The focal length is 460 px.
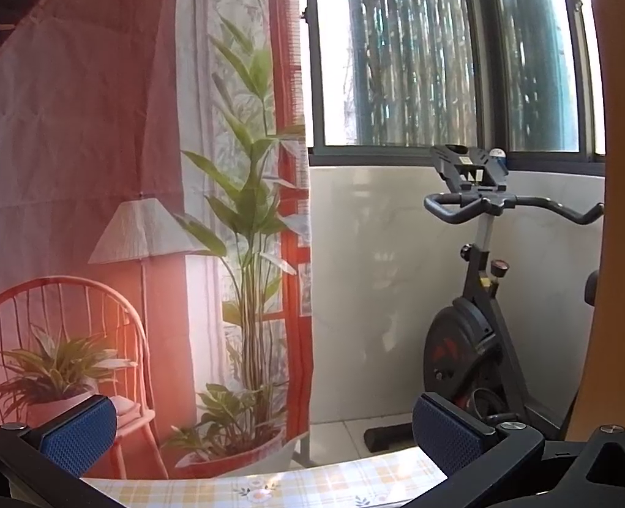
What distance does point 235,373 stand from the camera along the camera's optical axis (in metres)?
1.110

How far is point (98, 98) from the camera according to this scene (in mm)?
790

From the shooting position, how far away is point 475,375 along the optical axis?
1.276 meters

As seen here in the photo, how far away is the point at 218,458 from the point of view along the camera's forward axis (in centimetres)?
109.3

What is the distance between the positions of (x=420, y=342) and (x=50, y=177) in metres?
1.441

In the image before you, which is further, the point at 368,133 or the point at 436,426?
the point at 368,133

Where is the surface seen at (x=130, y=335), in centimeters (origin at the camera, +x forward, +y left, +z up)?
(89.7, 38.2, -16.9)

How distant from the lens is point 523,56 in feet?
5.142

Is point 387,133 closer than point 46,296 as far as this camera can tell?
No

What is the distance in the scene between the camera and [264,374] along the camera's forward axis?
1.170 meters

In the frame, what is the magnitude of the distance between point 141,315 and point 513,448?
0.927 metres

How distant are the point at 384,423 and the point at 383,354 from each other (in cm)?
28.2

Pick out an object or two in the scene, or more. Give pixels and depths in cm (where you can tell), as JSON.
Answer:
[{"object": "exercise bike", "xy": [475, 315], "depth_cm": 130.9}, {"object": "window", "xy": [407, 33]}, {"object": "checked bench", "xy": [285, 486], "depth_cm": 66.0}]

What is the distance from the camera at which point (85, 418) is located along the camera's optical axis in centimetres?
10.1

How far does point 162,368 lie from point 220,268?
26.6 centimetres

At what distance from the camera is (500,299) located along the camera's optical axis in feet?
5.003

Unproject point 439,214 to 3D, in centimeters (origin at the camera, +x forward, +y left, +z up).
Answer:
(109.2, -31.3, 9.9)

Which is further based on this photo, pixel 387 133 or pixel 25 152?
pixel 387 133
